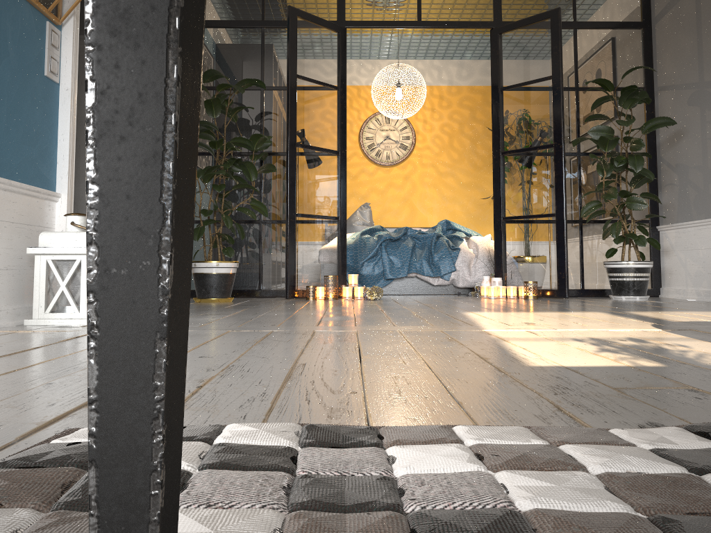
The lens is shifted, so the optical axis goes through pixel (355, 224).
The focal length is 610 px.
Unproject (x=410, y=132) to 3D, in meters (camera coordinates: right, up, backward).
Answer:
(0.71, 1.18, -7.91)

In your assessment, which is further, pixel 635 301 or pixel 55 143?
pixel 635 301

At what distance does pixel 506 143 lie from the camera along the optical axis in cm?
518

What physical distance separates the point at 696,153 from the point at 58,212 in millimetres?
4384

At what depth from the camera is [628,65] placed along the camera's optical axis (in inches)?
209

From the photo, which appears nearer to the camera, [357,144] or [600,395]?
[600,395]

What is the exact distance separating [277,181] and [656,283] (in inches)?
130

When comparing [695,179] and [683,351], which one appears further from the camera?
[695,179]

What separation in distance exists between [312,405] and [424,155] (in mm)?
7071

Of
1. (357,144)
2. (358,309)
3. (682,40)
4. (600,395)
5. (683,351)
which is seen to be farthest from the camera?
(357,144)

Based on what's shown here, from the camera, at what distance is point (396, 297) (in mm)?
5182

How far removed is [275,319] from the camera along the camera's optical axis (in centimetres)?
286

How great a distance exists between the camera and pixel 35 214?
9.01 ft

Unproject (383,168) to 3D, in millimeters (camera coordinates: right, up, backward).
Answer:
(362, 725, -7912)

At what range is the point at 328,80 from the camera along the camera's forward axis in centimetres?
512

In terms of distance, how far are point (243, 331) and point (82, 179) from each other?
12.4 feet

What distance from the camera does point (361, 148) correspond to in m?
7.93

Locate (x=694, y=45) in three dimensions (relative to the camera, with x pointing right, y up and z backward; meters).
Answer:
(2.58, 1.36, -4.68)

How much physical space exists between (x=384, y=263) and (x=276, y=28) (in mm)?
2262

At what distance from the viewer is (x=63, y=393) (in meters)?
1.11

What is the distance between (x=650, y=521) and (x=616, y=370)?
0.96 m

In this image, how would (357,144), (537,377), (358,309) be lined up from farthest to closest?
1. (357,144)
2. (358,309)
3. (537,377)

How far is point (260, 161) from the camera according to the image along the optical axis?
17.1ft
